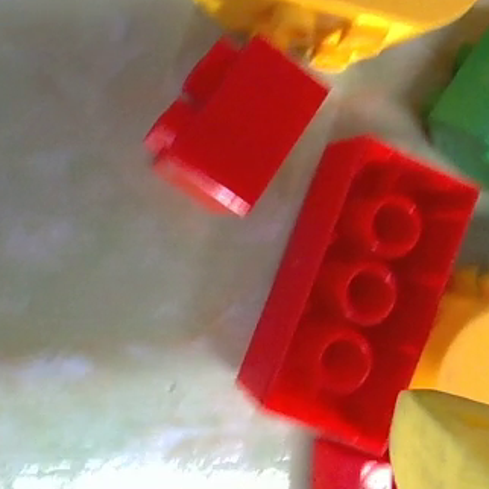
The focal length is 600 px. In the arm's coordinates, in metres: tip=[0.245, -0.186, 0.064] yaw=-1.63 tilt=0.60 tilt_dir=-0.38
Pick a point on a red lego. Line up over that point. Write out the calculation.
Red lego: at (220, 143)
Going straight down, the gripper lands at: (146, 329)
Offset right in the picture ≈ 0.010 m
Offset up in the picture ≈ 0.041 m
Picture right, in the arm's axes = (cos(yaw), sin(yaw)) = (cos(-1.63), sin(-1.63)) = (-0.059, -0.998)
Picture up, in the arm's axes = (-sin(yaw), cos(yaw)) = (0.998, -0.059)
Move = offset right × picture right + offset up × picture up = 0.010 × (-0.059, -0.998) + 0.041 × (0.998, -0.059) = (0.040, -0.012) m
Goal = tip + move = (0.245, -0.186) + (0.040, -0.012) = (0.285, -0.198) m
Length of the move = √(0.040² + (-0.012)²) = 0.042 m
Already lined up (within 0.02 m)? 0.042 ≥ 0.02, so no
